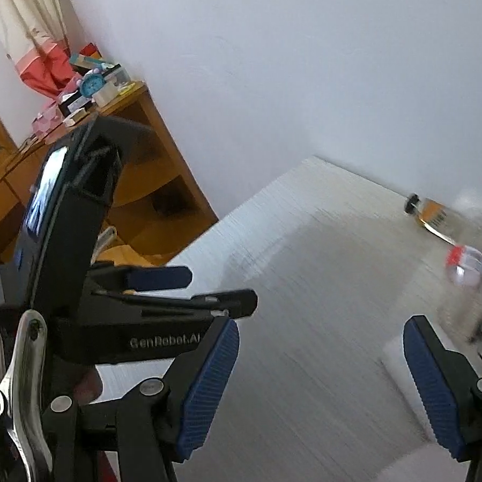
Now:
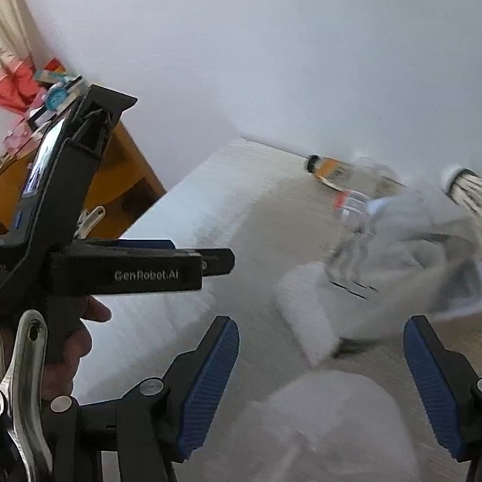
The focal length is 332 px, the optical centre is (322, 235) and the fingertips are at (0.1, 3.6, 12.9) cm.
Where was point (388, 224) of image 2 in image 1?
out of view
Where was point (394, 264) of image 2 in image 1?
out of view
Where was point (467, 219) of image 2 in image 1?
out of view
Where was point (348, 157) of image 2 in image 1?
[452, 202]
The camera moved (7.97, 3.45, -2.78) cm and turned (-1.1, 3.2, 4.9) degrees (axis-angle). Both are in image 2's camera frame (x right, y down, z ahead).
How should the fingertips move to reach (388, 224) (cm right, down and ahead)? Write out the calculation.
Match in image 1: out of view, so can't triangulate
Depth ≈ 21.0 cm
Right of the camera = (x − centre x) × depth ÷ focal length = (388 − 322) × 21.0 ÷ 332 = 4.2 cm
Down from the camera = (y − centre y) × depth ÷ focal length = (224 − 235) × 21.0 ÷ 332 = -0.7 cm
From the fingertips = (right, down, depth) − fingertips = (4.2, -0.7, 21.0) − (0.1, 3.6, 12.9) = (4.1, -4.3, 8.1) cm
Between the fingers? no
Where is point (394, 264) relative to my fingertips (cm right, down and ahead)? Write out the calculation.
Match in image 1: out of view, so can't triangulate
Depth ≈ 18.2 cm
Right of the camera = (x − centre x) × depth ÷ focal length = (394 − 322) × 18.2 ÷ 332 = 3.9 cm
Down from the camera = (y − centre y) × depth ÷ focal length = (264 − 235) × 18.2 ÷ 332 = 1.6 cm
From the fingertips = (right, down, depth) − fingertips = (3.9, 1.6, 18.2) − (0.1, 3.6, 12.9) = (3.8, -2.0, 5.3) cm
Between the fingers? no
